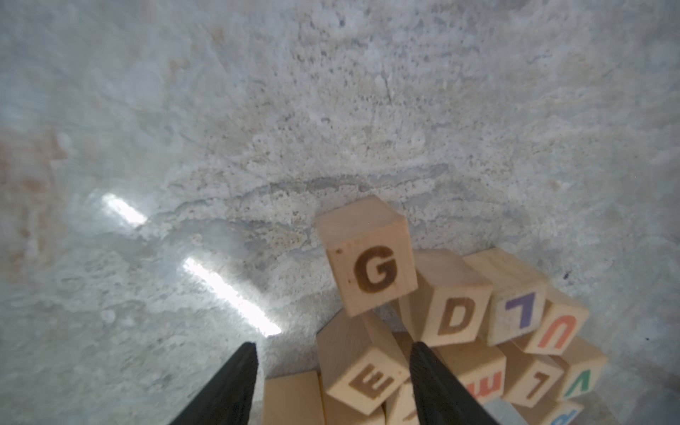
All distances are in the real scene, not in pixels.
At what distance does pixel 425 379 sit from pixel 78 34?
148 millimetres

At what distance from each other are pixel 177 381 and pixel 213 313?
42mm

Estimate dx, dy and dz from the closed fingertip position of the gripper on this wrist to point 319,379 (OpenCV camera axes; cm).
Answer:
(-0.9, 3.4, 3.7)

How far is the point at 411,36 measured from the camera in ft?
0.294

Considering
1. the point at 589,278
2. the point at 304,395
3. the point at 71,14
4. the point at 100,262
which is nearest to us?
the point at 71,14

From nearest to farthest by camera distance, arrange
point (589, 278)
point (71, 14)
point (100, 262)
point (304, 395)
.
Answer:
point (71, 14), point (100, 262), point (304, 395), point (589, 278)

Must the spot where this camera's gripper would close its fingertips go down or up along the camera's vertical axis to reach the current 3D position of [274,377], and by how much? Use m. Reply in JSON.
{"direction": "down", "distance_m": 0.032}

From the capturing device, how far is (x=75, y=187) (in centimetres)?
8.3

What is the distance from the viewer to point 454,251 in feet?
0.422

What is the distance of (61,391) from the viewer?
107mm

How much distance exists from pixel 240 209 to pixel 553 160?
15.5cm

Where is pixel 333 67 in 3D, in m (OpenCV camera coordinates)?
(-0.001, -0.051, 0.087)

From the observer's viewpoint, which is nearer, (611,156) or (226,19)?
(226,19)

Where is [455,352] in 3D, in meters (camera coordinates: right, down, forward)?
(0.065, 0.069, 0.129)

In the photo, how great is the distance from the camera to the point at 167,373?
116mm

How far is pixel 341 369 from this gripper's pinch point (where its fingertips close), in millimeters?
13

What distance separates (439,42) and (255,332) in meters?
0.144

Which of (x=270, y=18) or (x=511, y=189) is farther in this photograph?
(x=511, y=189)

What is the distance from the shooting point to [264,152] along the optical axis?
9.2 centimetres

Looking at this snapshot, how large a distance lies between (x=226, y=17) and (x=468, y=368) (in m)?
0.173

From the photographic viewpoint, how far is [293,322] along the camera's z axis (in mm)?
121

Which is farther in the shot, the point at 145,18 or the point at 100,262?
the point at 100,262

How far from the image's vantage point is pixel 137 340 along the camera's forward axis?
0.107 metres

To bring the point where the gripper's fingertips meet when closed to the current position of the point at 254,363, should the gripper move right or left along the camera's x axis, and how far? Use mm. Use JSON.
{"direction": "left", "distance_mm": 31}

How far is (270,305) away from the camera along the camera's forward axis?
115 mm

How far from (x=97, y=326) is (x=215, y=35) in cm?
11.9

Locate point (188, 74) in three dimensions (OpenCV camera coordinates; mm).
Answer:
(-49, -44, 79)
